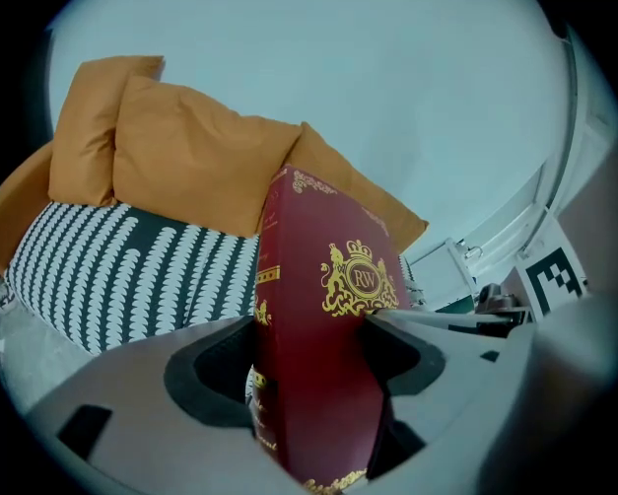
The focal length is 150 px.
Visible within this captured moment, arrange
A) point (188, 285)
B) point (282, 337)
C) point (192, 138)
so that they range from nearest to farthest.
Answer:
point (282, 337)
point (192, 138)
point (188, 285)

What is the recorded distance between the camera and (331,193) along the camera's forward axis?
119 mm

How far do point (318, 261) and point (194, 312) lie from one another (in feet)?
1.18

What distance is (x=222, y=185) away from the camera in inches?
12.41

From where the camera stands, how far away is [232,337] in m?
0.06

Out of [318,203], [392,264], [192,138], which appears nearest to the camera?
[318,203]

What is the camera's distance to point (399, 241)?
447 mm

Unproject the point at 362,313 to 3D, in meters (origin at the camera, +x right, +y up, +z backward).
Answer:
(0.037, -0.046, -0.096)

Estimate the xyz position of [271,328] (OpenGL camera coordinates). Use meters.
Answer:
(-0.018, -0.039, -0.065)

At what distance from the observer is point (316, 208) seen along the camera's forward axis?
0.350 ft

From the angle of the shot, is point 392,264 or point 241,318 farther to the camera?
point 392,264

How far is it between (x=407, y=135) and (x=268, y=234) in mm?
686

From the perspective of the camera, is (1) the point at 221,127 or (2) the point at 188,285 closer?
(1) the point at 221,127

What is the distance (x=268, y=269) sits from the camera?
80 millimetres

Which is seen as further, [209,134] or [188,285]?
[188,285]

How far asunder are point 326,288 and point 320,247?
0.03 metres

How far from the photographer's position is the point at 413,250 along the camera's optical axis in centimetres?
114.0

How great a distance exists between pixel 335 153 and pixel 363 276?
1.233 feet

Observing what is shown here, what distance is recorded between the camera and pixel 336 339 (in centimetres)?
7.8

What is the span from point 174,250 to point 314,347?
44.0cm

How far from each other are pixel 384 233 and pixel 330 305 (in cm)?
10.1

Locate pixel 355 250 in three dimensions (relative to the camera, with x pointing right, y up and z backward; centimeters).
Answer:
(3.6, -0.3, -11.2)

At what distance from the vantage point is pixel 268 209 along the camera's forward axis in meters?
0.10
